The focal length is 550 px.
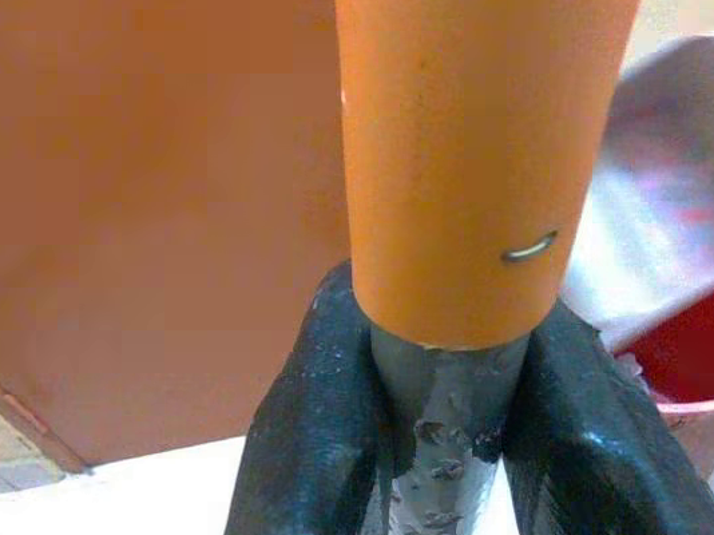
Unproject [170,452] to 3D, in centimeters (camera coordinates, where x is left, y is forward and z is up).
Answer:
(34.8, 103.7, -34.7)

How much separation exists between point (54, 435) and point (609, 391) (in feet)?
3.446

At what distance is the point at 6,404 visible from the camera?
887mm

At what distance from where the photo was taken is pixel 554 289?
60 mm

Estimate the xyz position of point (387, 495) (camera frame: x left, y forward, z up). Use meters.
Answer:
(-0.004, 0.075, -0.031)

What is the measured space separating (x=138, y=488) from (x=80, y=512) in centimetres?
10.8

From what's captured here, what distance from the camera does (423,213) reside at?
2.15 inches

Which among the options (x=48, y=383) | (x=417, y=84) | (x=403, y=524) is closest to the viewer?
(x=417, y=84)

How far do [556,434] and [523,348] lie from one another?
0.41 inches

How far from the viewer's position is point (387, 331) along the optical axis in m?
0.062

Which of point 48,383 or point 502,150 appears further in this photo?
point 48,383

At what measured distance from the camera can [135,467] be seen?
1.030 metres

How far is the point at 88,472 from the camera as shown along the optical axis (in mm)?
997

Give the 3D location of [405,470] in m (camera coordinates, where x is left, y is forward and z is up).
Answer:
(-0.007, 0.079, -0.030)

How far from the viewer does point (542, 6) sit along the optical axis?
0.044m

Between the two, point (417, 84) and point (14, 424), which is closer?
point (417, 84)

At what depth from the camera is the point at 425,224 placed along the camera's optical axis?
0.055 meters

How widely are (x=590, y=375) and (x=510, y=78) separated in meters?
0.036

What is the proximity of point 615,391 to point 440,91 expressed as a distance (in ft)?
0.131

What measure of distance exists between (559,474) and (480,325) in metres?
0.020

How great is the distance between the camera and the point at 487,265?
0.055 m

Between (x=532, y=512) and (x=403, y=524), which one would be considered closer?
(x=532, y=512)

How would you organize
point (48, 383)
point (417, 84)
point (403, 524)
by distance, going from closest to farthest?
1. point (417, 84)
2. point (403, 524)
3. point (48, 383)
